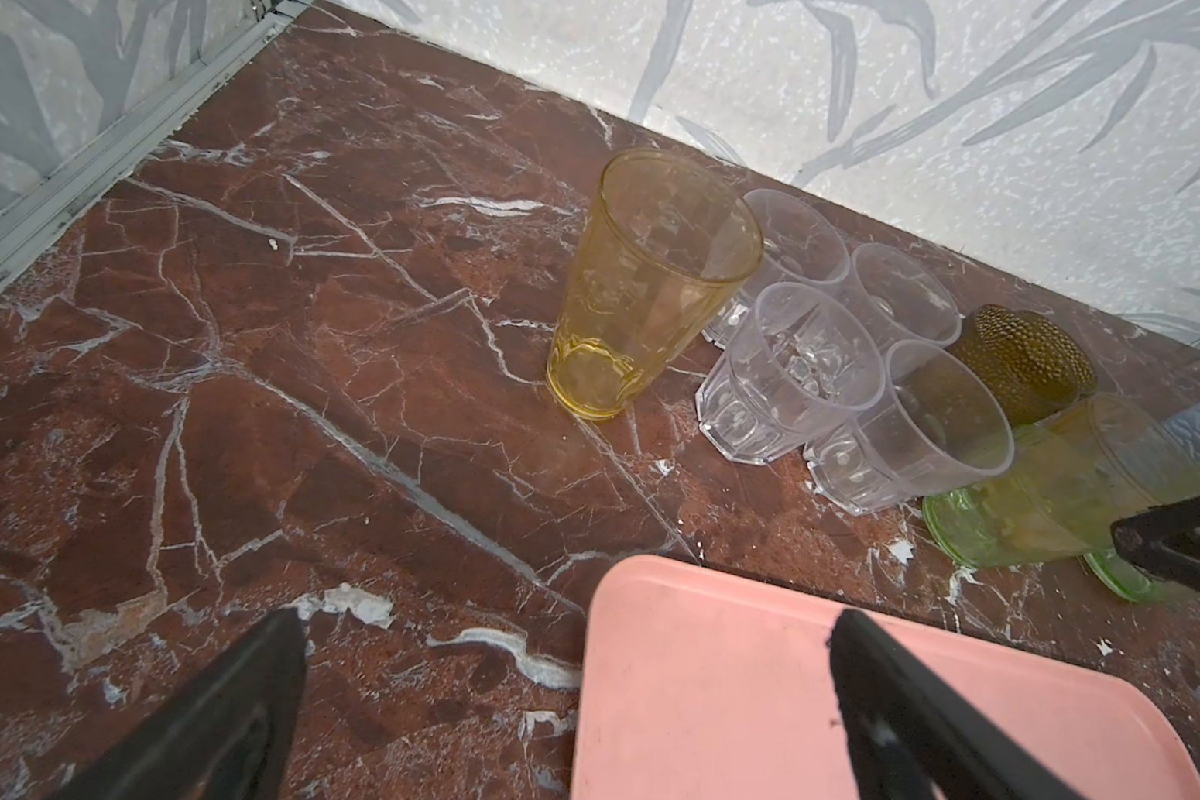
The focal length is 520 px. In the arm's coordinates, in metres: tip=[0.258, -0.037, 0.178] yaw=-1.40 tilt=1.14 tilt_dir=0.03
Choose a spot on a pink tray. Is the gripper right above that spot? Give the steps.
Pink tray: pixel (711, 726)
Going straight down, the gripper lands at: (445, 724)
Error right in the image ~ 0.127 m
Error up in the image ~ -0.001 m
Image right, in the arm's axes = (cos(yaw), sin(yaw)) = (cos(-1.40), sin(-1.40)) = (0.170, -0.985)
Image up, in the arm's axes = (-sin(yaw), cos(yaw)) = (0.985, 0.170)
Move = error right * image right + error up * image up = 0.127 * (0.170, -0.985) + (-0.001) * (0.985, 0.170) = (0.021, -0.125) m
Target = tip + move = (0.258, -0.037) + (0.021, -0.125) = (0.279, -0.162) m
Length of the move = sqrt(0.021**2 + (-0.125)**2) = 0.127 m
Lined up (within 0.02 m)? 0.127 >= 0.02, so no
